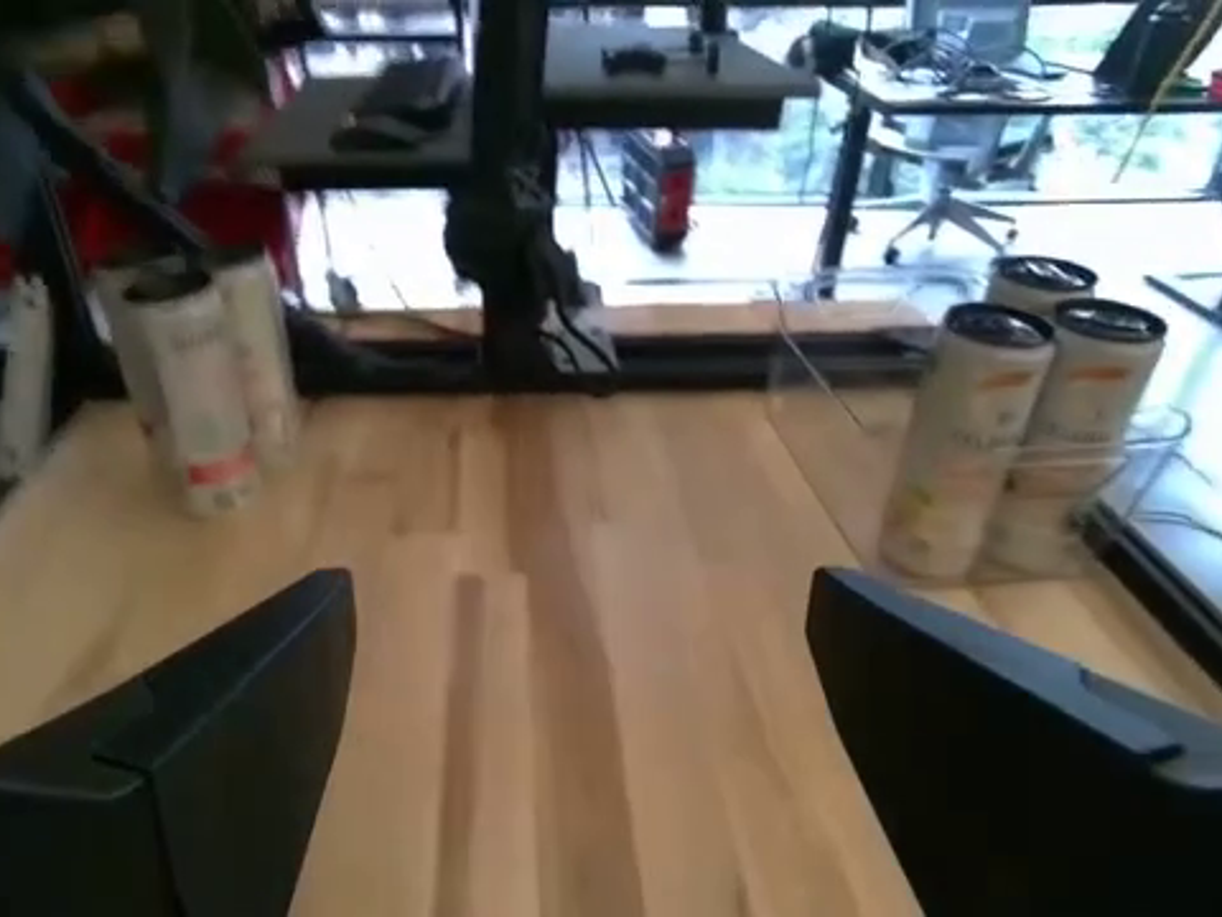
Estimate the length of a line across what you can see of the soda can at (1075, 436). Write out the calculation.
Physical size ≈ 16.5 cm
Edge pixels: (1034, 572), (1117, 302)
Size in pixels = √((1117 - 1034)² + (572 - 302)²) = 282 px
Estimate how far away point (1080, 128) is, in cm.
305.4
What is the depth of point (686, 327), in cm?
78.2
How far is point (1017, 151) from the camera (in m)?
3.084
